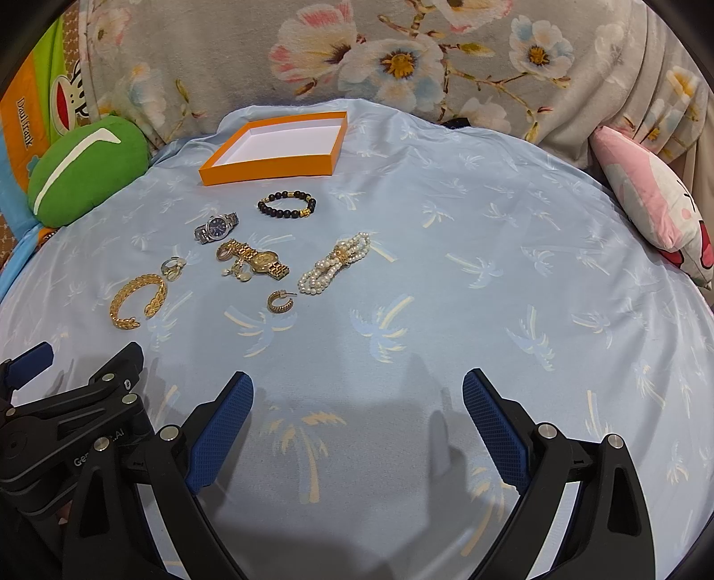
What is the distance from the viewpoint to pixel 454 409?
0.430 feet

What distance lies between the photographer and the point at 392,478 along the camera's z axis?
0.351ft

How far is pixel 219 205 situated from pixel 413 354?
0.284m

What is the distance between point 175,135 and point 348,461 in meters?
0.748

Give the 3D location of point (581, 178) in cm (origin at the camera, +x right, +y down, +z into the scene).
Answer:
(50.3, -27.5, 42.8)

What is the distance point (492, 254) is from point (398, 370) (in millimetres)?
151

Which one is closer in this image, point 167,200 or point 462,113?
point 167,200

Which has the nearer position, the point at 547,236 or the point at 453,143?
the point at 547,236

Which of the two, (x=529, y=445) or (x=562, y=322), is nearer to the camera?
(x=529, y=445)

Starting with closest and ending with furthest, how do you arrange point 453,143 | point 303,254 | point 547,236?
point 303,254 → point 547,236 → point 453,143

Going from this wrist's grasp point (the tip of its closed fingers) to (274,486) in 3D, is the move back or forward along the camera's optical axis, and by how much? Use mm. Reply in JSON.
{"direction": "back", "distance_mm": 27}

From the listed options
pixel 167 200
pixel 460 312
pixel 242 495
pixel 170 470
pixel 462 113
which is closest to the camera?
pixel 170 470

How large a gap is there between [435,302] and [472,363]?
5.2 cm

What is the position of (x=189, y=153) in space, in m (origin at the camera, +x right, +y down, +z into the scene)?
(-0.352, -0.305, 0.437)

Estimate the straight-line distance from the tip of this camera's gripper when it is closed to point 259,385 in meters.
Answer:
0.058

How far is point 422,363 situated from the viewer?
152 millimetres

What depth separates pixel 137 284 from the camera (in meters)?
0.192

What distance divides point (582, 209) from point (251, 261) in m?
0.496

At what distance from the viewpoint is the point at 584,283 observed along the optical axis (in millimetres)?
208

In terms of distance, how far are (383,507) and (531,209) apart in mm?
380

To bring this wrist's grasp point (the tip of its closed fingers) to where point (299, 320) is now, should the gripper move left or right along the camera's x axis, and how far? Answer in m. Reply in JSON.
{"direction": "left", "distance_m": 0.039}

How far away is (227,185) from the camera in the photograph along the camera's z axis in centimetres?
33.8

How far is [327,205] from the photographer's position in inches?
11.08

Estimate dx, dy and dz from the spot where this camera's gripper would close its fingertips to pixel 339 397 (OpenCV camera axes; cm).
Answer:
(-1.1, 1.4, 0.8)

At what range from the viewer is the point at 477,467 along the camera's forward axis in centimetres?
10.8

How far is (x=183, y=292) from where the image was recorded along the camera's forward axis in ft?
0.622

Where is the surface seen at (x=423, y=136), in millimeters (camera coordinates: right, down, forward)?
(114, -290, 421)
